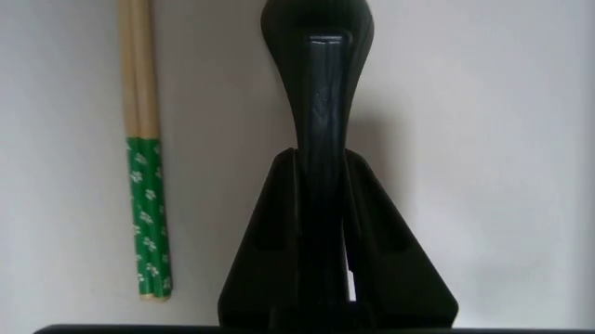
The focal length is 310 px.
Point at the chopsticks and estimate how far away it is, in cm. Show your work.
Location: (144, 186)
Edges: (128, 151), (161, 148)
Size in the image = √((161 - 128)² + (151 - 148)²) = 33 px
Physical size ≈ 1.4 cm
Distance from the camera = focal length · physical size / size in the image = 310 · 1.4 / 33 = 13.2 cm
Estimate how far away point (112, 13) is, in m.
0.140
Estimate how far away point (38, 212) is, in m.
0.143
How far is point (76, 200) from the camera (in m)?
0.143
